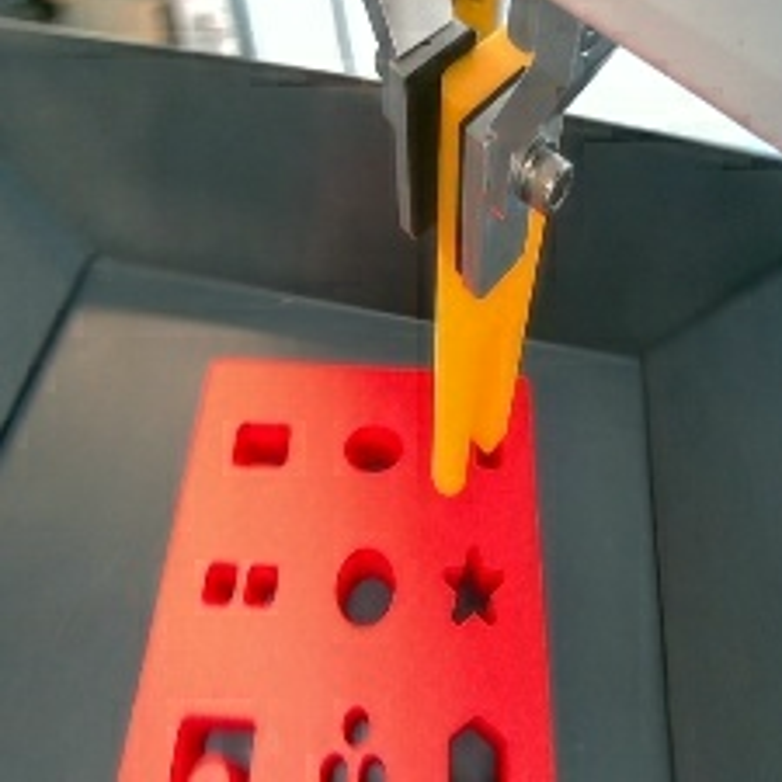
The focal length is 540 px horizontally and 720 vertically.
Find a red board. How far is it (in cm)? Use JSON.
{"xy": [321, 613], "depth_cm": 31.9}
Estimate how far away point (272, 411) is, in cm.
37.3
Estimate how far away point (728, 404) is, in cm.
39.3
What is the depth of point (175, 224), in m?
0.454
